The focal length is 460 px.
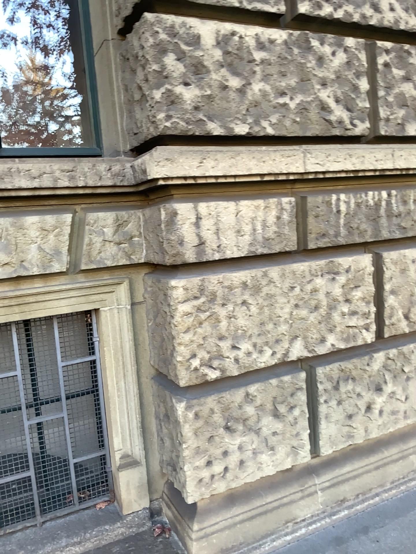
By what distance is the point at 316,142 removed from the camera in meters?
2.10

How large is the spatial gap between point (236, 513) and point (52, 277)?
133 centimetres

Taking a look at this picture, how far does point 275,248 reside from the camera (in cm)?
206

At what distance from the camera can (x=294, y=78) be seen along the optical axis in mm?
2035

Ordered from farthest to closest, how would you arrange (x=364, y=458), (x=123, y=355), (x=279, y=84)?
(x=364, y=458) → (x=123, y=355) → (x=279, y=84)

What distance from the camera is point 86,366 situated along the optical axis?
225 centimetres

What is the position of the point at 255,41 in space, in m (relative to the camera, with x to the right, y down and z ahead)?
(0.20, -0.97, 1.93)

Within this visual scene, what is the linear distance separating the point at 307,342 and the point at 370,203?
30.0 inches

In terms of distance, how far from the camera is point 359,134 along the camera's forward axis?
221 cm

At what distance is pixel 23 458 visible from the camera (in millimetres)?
2137

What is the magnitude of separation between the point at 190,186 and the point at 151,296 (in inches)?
20.4

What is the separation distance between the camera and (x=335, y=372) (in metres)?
2.27

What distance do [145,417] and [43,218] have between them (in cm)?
107

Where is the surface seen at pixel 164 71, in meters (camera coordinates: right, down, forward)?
(-0.16, -0.77, 1.77)

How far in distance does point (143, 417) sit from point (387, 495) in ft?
4.38

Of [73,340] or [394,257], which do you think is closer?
[73,340]

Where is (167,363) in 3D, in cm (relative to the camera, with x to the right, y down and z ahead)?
(-17, 40, 199)

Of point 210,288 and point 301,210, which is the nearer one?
point 210,288

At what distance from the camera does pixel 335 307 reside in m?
2.22

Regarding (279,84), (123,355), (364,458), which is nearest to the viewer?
(279,84)

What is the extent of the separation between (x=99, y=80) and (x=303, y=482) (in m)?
2.14

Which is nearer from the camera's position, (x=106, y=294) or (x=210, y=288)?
(x=210, y=288)

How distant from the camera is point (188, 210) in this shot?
6.17 ft
